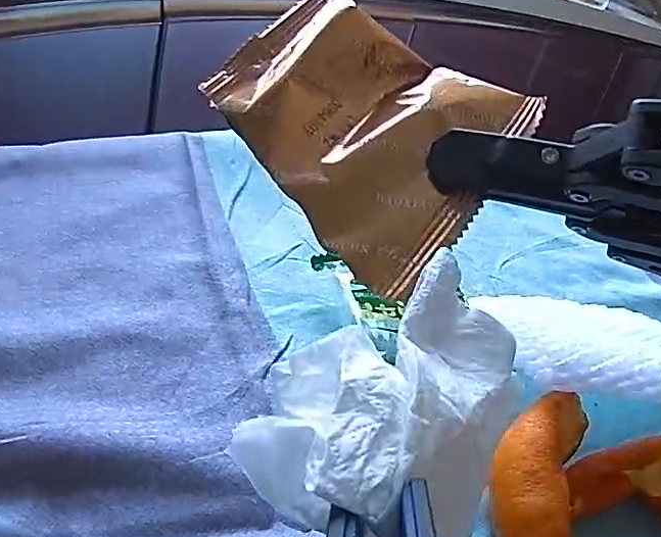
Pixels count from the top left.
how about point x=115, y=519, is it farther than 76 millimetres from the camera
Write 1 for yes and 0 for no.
1
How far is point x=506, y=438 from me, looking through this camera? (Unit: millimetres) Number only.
194
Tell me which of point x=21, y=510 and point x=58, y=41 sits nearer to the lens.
point x=21, y=510
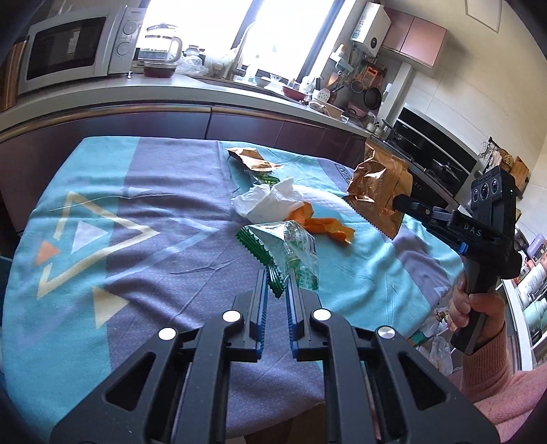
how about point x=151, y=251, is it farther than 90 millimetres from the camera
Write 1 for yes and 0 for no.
1
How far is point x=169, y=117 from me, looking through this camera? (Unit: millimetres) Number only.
481
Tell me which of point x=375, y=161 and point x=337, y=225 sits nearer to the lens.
point x=375, y=161
